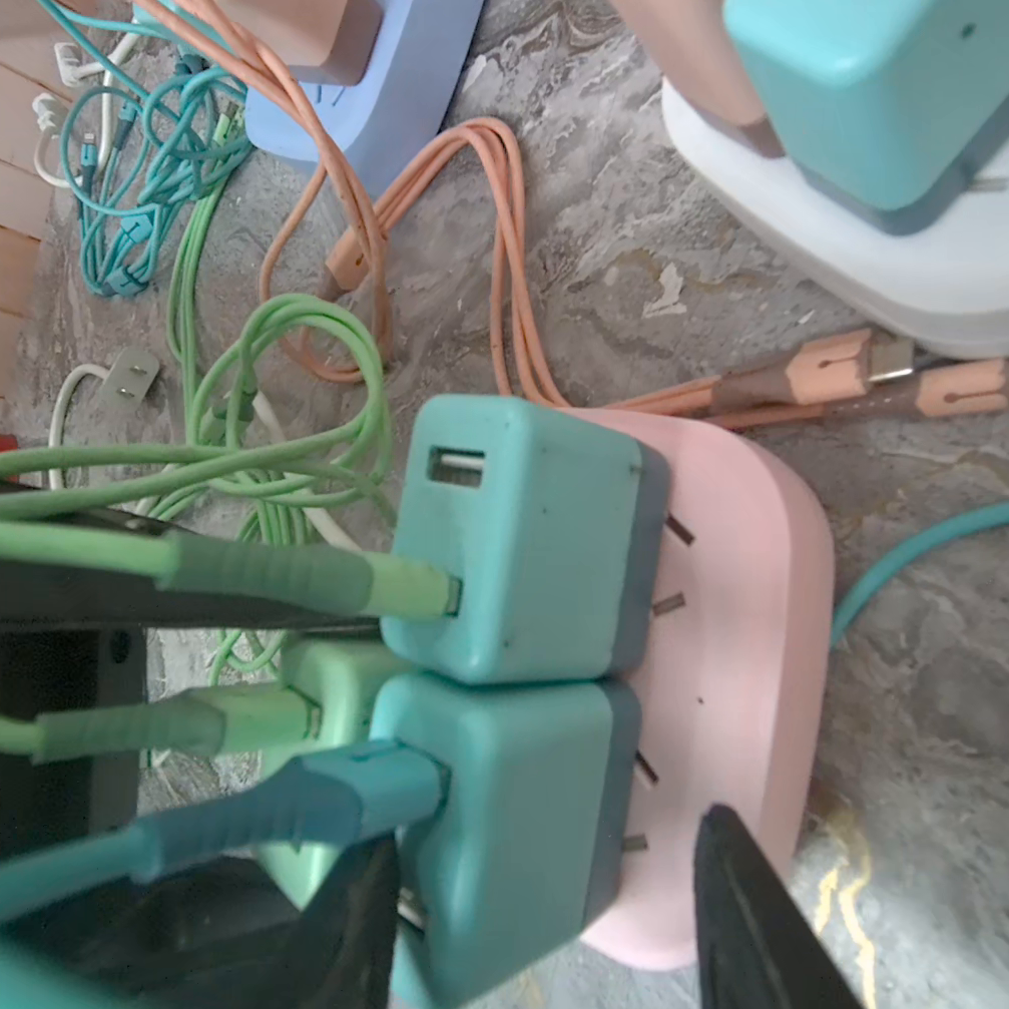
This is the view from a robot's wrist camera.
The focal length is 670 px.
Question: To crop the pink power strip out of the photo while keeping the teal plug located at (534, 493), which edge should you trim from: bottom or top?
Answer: bottom

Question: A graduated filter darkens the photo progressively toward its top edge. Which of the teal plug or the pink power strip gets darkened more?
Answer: the teal plug

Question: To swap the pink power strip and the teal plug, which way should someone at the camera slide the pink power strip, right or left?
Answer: left

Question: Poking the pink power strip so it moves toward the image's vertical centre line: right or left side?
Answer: right

